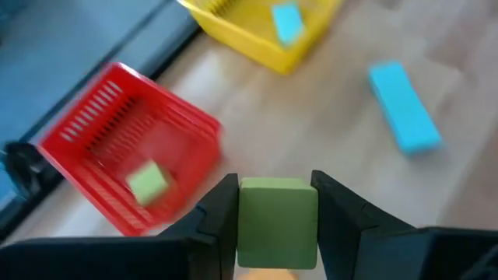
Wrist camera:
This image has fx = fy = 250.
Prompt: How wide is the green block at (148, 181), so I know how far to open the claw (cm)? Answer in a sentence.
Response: Width-wise, the green block at (148, 181) comes in at 3.3 cm.

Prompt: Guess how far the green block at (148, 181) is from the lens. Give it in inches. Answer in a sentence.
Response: The green block at (148, 181) appears at a camera distance of 9.0 in.

